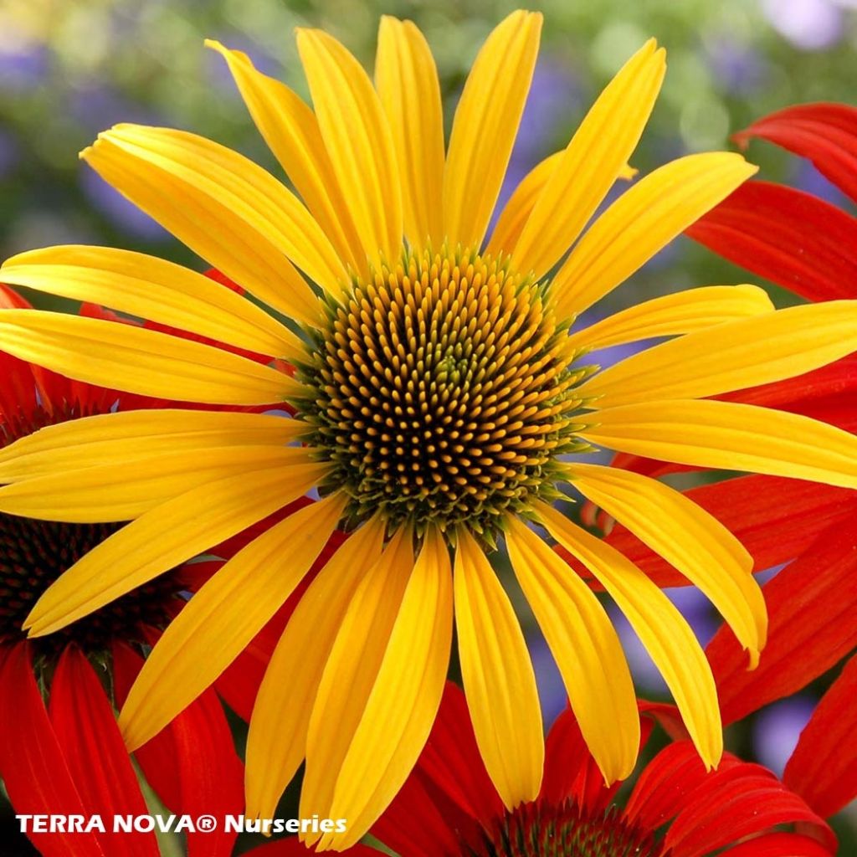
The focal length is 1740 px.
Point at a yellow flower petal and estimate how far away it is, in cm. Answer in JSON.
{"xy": [397, 698], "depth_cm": 19.3}
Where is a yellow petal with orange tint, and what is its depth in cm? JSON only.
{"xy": [168, 540], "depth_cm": 19.7}
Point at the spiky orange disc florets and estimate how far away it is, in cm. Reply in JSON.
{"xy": [441, 391], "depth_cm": 21.4}
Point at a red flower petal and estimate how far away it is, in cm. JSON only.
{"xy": [459, 760], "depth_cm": 22.2}
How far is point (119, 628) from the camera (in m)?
0.22
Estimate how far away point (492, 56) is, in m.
0.22
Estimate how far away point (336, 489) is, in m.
0.21
